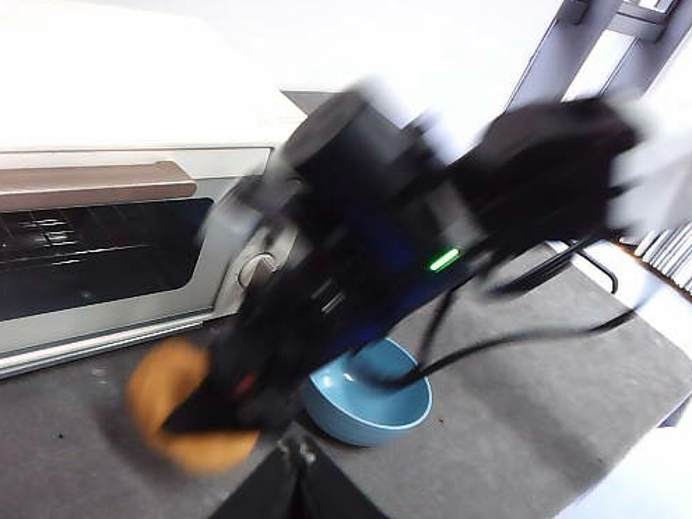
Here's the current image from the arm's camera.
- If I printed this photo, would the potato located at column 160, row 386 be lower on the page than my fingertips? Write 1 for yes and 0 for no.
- 0
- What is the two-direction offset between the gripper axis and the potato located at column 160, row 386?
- 93 millimetres left and 115 millimetres down
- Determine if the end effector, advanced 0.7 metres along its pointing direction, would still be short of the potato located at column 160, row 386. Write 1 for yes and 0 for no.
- 0
